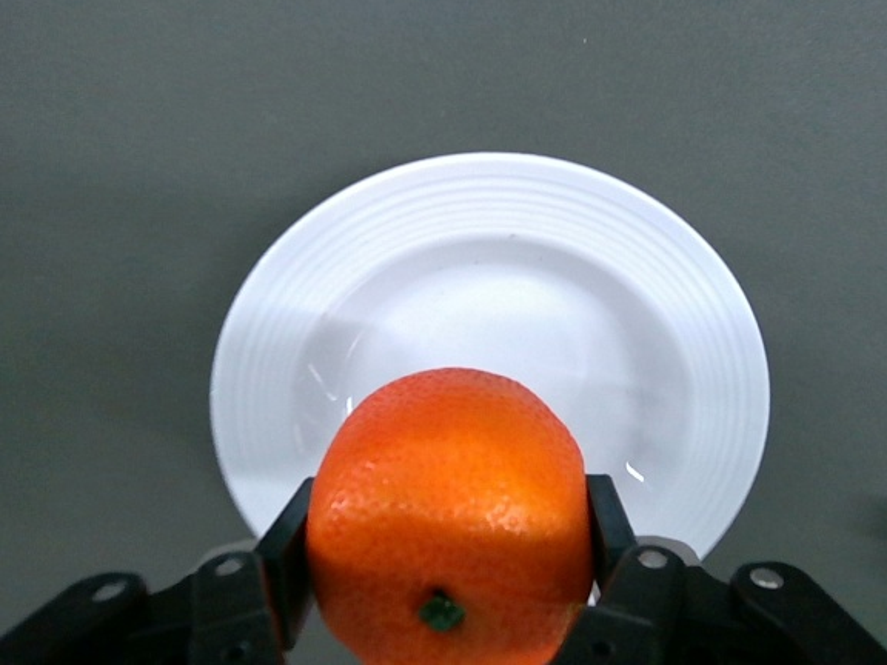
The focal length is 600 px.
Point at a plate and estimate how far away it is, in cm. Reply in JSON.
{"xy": [528, 268], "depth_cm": 23.8}
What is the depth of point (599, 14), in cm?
22.1
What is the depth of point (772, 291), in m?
0.258
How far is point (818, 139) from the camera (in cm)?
23.8
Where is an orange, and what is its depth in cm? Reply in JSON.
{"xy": [450, 548], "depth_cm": 11.6}
